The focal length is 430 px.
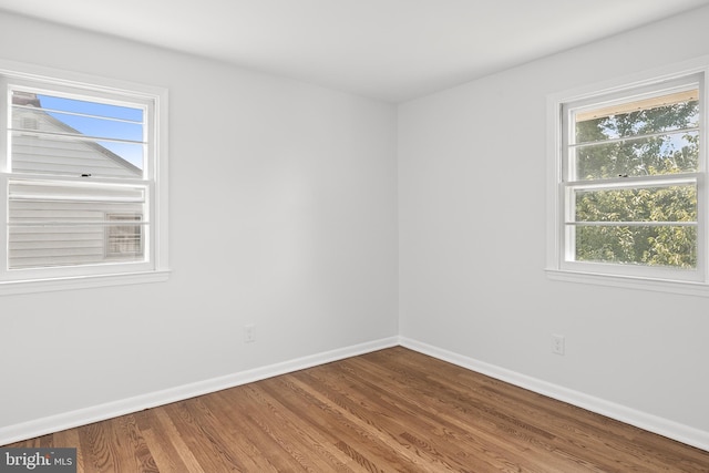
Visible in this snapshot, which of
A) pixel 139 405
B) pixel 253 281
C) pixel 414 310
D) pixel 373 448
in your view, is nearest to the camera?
pixel 373 448

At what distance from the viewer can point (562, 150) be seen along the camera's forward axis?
318 centimetres

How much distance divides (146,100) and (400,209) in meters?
2.52

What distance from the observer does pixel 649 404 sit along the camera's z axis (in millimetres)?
2703

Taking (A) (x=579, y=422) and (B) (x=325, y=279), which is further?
(B) (x=325, y=279)

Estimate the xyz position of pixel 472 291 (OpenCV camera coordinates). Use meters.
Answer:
(1.03, 0.48, 3.80)

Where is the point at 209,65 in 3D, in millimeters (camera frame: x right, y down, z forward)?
(-1091, -1287, 3281)

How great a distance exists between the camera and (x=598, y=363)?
295 centimetres

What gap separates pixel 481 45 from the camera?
3018mm

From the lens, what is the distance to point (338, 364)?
12.8ft

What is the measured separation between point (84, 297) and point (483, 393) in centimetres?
284

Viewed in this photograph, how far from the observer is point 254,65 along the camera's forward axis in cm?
341

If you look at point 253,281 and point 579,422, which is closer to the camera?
point 579,422

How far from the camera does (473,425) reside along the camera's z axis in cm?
274

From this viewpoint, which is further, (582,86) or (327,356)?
(327,356)

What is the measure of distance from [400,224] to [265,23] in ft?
7.95

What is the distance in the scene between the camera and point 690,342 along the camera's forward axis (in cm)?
254

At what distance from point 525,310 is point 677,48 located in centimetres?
197

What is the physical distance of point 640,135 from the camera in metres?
2.81

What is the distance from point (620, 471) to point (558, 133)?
217cm

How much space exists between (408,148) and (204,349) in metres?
2.65

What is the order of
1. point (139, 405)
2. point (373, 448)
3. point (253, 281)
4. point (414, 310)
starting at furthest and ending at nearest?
point (414, 310) → point (253, 281) → point (139, 405) → point (373, 448)

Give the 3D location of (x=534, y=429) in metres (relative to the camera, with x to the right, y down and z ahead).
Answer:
(1.11, 1.19, 2.69)
